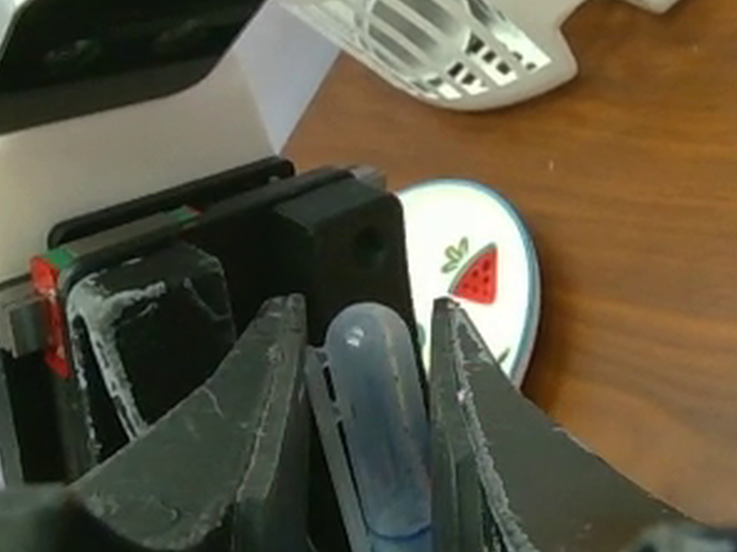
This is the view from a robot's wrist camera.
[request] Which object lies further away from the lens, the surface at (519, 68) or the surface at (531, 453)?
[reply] The surface at (519, 68) is more distant.
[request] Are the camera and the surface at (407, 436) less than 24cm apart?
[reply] Yes.
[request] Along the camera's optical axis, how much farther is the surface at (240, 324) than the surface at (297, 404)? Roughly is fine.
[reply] About 6cm.
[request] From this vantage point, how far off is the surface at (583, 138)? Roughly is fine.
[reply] Roughly 50cm.
